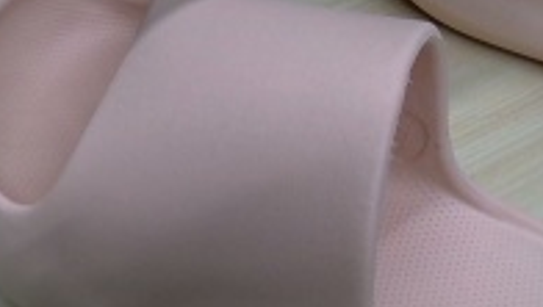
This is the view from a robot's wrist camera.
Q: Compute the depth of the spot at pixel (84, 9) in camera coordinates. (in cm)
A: 19.4 cm
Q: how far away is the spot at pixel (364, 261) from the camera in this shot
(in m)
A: 0.122 m
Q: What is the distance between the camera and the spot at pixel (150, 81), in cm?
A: 14.1 cm
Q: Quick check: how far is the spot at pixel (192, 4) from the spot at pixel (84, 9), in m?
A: 0.060 m
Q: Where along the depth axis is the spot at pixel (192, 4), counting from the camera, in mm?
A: 152 mm
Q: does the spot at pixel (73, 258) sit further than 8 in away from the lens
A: no
